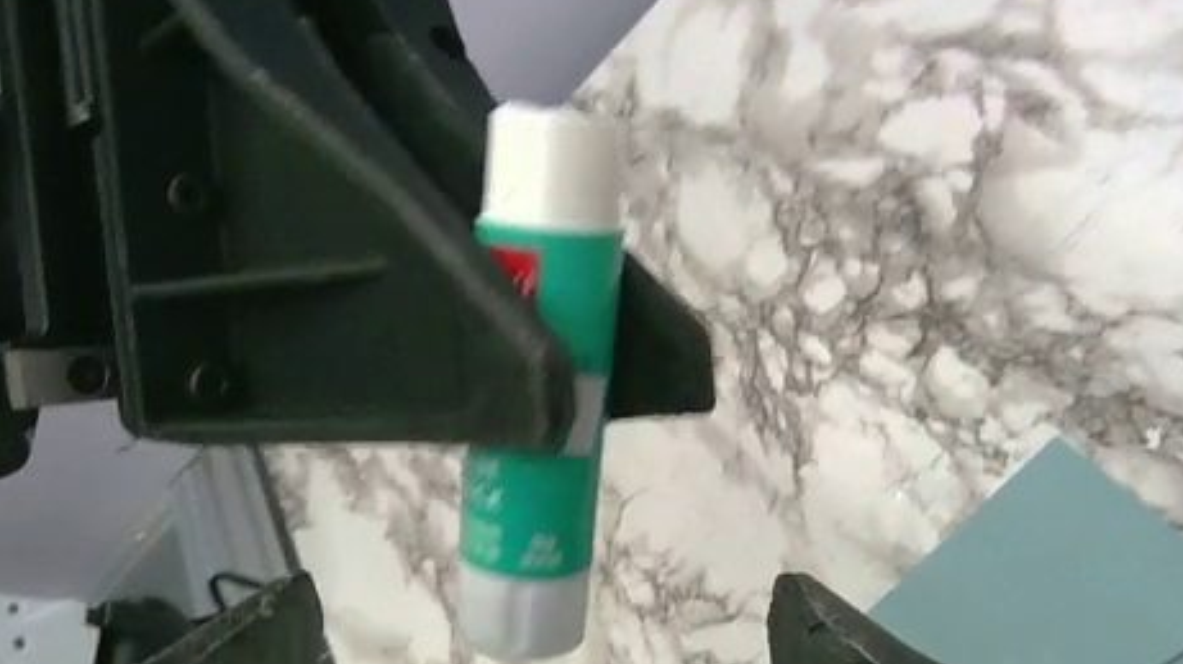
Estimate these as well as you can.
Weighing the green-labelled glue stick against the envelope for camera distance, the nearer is the green-labelled glue stick.
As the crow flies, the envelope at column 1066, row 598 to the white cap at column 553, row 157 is 0.329 meters.
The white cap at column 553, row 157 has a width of 0.017 meters.
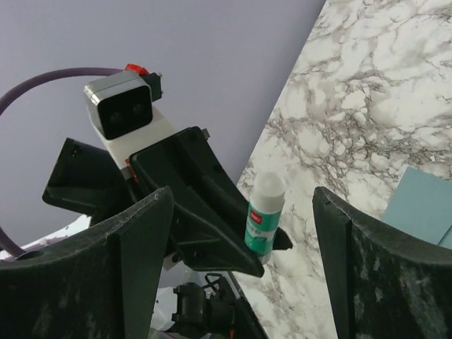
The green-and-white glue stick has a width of 0.018 meters.
